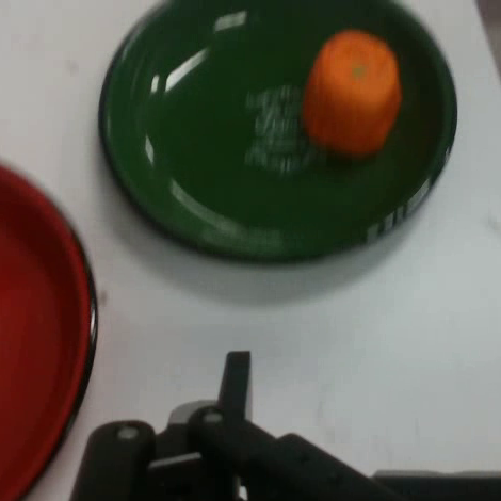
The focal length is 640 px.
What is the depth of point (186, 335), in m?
0.37
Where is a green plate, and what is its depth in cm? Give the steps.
Location: (209, 149)
Edge pixels: (100, 130), (454, 130)
Apparent size = 454 - 100 = 354 px
True size ≈ 21.6 cm
Distance from the camera = focal length * true size / apparent size = 640 * 21.6 / 354 = 39.1 cm
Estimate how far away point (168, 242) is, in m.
0.40
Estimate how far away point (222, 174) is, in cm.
41.3
